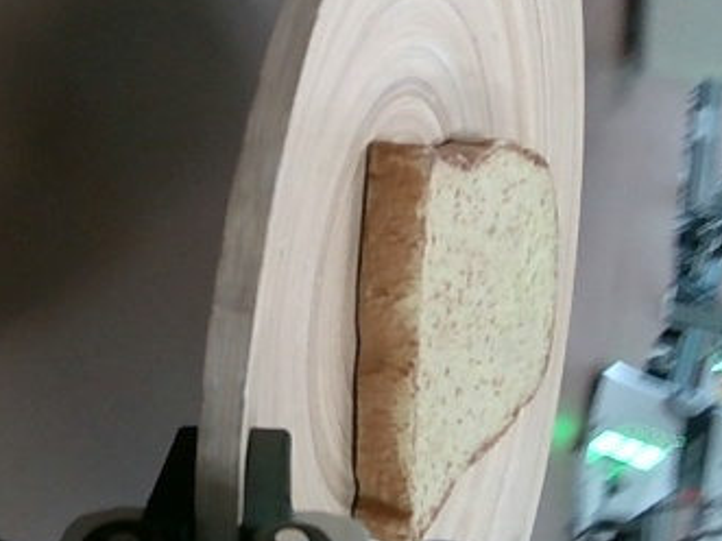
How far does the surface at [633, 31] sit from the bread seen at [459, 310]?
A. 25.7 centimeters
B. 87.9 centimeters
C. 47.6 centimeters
B. 87.9 centimeters

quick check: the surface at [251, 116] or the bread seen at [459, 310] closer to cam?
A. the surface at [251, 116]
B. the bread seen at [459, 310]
A. the surface at [251, 116]

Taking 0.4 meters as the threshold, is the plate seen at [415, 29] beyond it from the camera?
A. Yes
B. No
B. No

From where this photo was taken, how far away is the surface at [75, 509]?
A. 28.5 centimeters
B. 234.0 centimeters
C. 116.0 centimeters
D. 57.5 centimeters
A. 28.5 centimeters

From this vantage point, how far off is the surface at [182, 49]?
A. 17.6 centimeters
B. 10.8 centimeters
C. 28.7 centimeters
C. 28.7 centimeters

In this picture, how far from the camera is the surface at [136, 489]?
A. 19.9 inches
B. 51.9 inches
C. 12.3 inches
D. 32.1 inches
C. 12.3 inches

